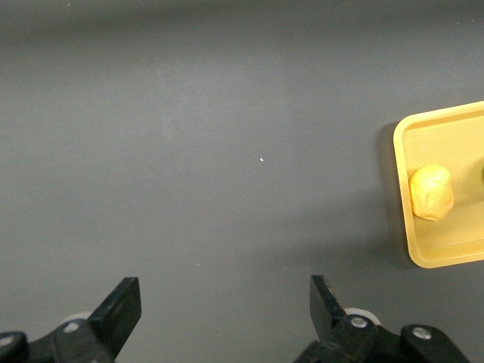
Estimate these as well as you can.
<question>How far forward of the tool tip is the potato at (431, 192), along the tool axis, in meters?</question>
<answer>0.300 m.</answer>
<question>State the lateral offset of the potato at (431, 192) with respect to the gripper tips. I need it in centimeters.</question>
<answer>Right by 30.6 cm.</answer>
